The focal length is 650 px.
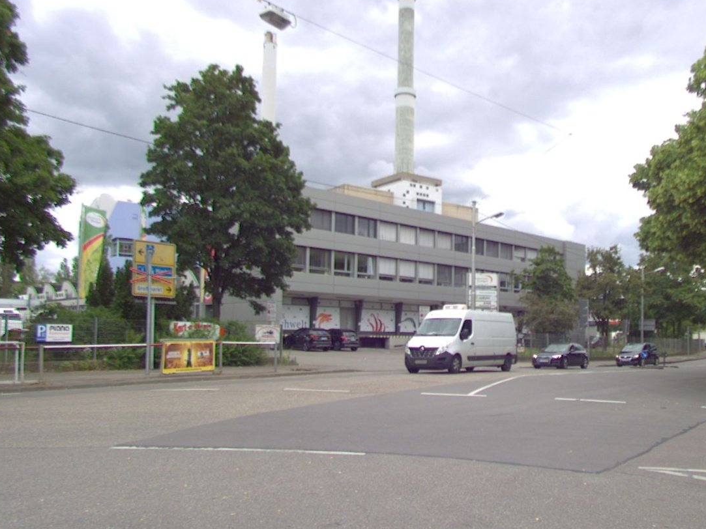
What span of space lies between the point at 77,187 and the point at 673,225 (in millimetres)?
17305

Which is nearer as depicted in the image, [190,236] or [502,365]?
[502,365]

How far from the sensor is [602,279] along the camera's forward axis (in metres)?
54.7

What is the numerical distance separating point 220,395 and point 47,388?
15.3ft

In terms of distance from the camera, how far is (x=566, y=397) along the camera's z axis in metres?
14.2

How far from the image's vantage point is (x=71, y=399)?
13338 mm

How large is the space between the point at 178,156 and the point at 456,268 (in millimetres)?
41217

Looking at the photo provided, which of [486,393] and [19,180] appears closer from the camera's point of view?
[486,393]

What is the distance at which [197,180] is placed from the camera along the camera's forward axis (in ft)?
81.5

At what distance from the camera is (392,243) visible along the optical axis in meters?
58.3

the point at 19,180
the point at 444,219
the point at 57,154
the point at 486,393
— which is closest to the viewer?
the point at 486,393

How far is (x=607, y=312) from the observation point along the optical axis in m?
53.4

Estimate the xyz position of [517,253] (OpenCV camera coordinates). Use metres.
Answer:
(18.29, -1.17, 70.52)

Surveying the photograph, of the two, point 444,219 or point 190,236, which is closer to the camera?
point 190,236

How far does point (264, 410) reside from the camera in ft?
37.8

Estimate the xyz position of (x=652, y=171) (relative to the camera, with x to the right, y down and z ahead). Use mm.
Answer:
(11765, -3570, 24564)

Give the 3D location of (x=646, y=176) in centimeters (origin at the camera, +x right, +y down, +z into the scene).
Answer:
(1262, -370, 2695)

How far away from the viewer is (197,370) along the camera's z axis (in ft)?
63.4

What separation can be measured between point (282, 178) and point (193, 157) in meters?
4.40

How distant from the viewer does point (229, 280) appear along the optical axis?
27.5m

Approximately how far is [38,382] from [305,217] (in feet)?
48.0

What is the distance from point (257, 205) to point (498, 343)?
1067 cm

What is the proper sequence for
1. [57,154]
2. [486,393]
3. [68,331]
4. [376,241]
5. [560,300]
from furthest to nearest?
[376,241] → [560,300] → [57,154] → [68,331] → [486,393]
